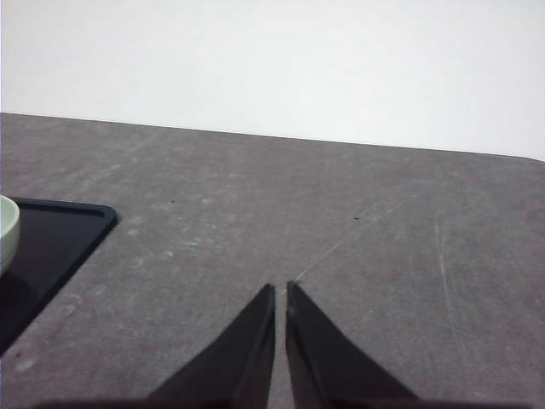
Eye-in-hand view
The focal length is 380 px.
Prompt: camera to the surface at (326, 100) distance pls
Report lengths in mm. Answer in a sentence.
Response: The distance between the lens and the surface at (326, 100) is 691 millimeters.

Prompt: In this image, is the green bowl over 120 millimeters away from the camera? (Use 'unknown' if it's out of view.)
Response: Yes.

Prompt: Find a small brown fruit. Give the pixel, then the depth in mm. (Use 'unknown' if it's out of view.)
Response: unknown

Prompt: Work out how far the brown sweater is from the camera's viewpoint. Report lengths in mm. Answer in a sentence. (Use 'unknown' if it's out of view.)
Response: unknown

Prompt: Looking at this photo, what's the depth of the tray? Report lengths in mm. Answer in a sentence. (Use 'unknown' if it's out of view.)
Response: The depth at the tray is 395 millimeters.

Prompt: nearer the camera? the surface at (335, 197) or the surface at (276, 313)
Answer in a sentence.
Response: Weighing the surface at (335, 197) against the surface at (276, 313) for camera distance, the nearer is the surface at (276, 313).

